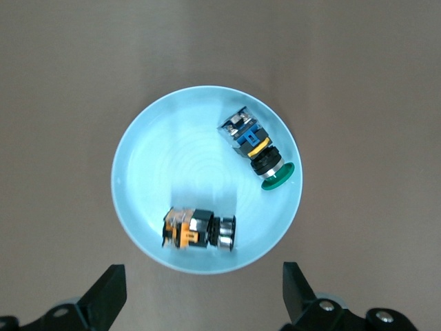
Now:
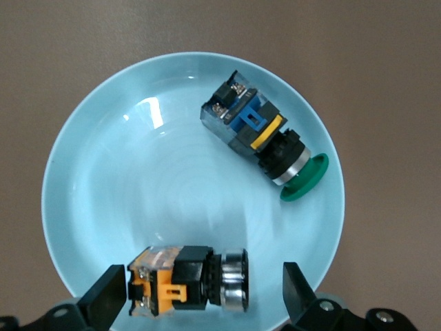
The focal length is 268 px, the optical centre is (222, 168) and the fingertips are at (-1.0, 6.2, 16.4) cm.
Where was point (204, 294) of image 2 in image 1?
[207, 239]
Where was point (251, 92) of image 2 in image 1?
[253, 121]
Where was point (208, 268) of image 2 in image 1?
[211, 224]
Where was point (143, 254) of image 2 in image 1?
[171, 211]
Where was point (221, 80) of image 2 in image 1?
[234, 104]
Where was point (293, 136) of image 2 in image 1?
[274, 151]
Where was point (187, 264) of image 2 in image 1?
[199, 221]
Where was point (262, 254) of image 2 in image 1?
[245, 220]
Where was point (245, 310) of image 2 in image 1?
[230, 251]
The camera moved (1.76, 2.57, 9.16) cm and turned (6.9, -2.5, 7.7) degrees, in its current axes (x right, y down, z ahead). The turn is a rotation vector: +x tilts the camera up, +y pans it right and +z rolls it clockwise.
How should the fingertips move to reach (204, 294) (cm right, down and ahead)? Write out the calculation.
In image 1: (207, 239)
Lens distortion: small
Without the rotation = (207, 239) rotated by (-6.9, 2.5, -7.7) degrees = (231, 275)
Disparity in x = 231 − 204 = 27 px
Pixels from centre = 231 − 222 = 9 px
Depth = (focal length × move right − pixels from centre × move ahead) / disparity = (268 × 1.76 − 9 × 9.16) / 27 = (471.68 − 82.44) / 27 = 389.24 / 27 = 14.4 cm
Right of the camera = (x − centre x) × depth / focal length = (204 − 222) × 14.4 / 268 = -1.0 cm
Down from the camera = (y − centre y) × depth / focal length = (294 − 168) × 14.4 / 268 = 6.8 cm
From the fingertips = (right, down, depth) − fingertips = (-1.0, 6.8, 14.4) − (-1.0, 6.2, 16.4) = (0.0, 0.6, -2.0) cm
Between the fingers? yes
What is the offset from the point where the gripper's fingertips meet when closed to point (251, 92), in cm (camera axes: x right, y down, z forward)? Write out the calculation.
In image 1: (253, 121)
Lens distortion: small
Without the rotation = (253, 121) rotated by (-6.9, 2.5, -7.7) degrees = (260, 149)
Disparity in y = 149 − 92 = 57 px
Pixels from centre = 149 − 168 = -19 px
Depth = (focal length × move down − pixels from centre × move ahead) / disparity = (268 × 2.57 − (-19) × 9.16) / 57 = (688.76 − (-174.04)) / 57 = 862.8 / 57 = 15.1 cm
Right of the camera = (x − centre x) × depth / focal length = (251 − 222) × 15.1 / 268 = 1.6 cm
Down from the camera = (y − centre y) × depth / focal length = (92 − 168) × 15.1 / 268 = -4.3 cm
From the fingertips = (right, down, depth) − fingertips = (1.6, -4.3, 15.1) − (-1.0, 6.2, 16.4) = (2.6, -10.5, -1.3) cm
Between the fingers? no
